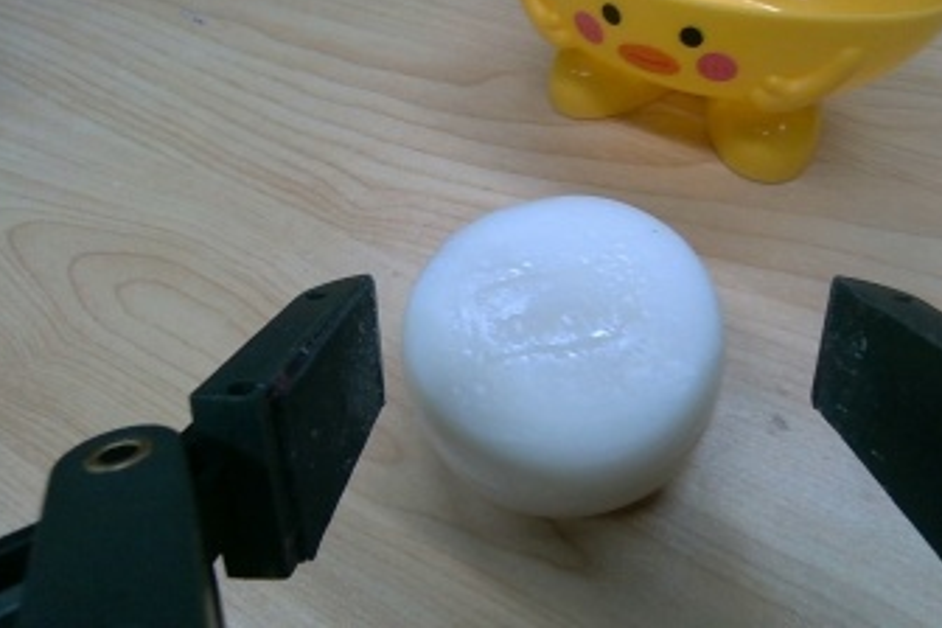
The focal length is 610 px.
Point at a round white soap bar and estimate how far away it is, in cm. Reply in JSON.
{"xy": [564, 329], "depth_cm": 11.6}
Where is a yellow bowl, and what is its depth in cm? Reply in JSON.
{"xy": [758, 32], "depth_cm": 13.7}
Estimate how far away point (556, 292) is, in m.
0.120
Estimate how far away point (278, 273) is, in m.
0.174
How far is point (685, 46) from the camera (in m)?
0.146
